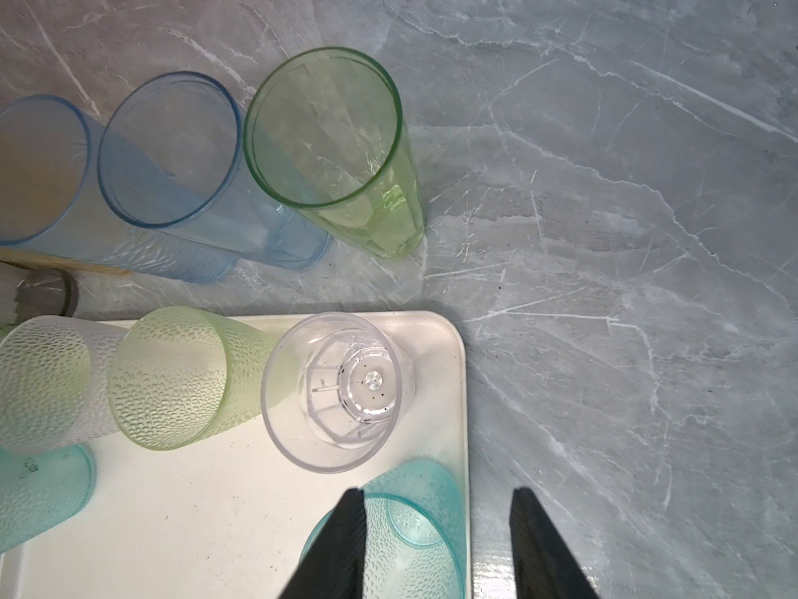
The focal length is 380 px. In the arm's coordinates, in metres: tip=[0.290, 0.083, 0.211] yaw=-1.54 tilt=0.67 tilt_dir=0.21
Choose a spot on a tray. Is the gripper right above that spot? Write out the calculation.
Tray: at (183, 548)
Going straight down, the gripper lands at: (475, 415)
Error right in the picture ~ -0.234 m
Error up in the picture ~ -0.098 m
Picture right, in the arm's axes = (cos(yaw), sin(yaw)) = (cos(-1.54), sin(-1.54)) = (0.031, -1.000)
Picture up, in the arm's axes = (-sin(yaw), cos(yaw)) = (1.000, 0.031)
Move = error right * picture right + error up * picture up = -0.234 * (0.031, -1.000) + (-0.098) * (1.000, 0.031) = (-0.105, 0.231) m
Goal = tip + move = (0.290, 0.083) + (-0.105, 0.231) = (0.185, 0.314) m
Length of the move = sqrt((-0.105)**2 + 0.231**2) = 0.254 m
Lined up (within 0.02 m)? 0.254 >= 0.02, so no
